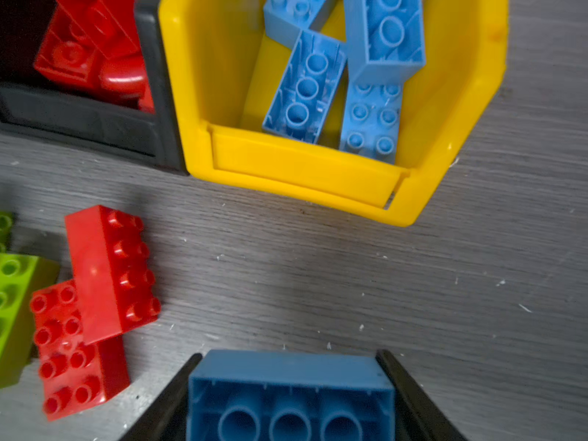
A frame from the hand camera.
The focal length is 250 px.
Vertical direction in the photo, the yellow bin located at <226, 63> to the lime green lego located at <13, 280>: down.
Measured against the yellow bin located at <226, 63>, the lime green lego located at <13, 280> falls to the left in the image.
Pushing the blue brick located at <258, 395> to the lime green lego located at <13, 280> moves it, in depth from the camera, farther
